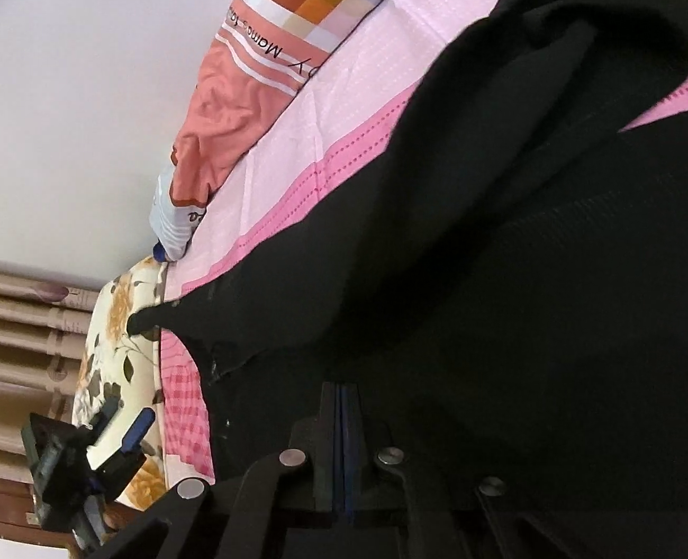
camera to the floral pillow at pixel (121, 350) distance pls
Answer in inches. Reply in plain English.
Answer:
From the look of it, the floral pillow at pixel (121, 350) is 23.3 in from the camera.
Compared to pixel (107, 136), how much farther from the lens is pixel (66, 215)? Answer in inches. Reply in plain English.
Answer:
Taking pixel (107, 136) as the reference, pixel (66, 215) is farther away by 5.7 in.
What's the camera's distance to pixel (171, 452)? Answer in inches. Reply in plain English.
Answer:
Pixel (171, 452) is at a depth of 19.1 in.
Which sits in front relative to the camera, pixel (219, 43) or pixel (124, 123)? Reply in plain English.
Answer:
Looking at pixel (219, 43) and pixel (124, 123), the camera sits closer to pixel (219, 43).
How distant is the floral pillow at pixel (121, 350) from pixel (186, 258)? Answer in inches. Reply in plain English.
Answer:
Measured in 3D, the distance from pixel (186, 258) to the floral pillow at pixel (121, 350) is 11.0 in.
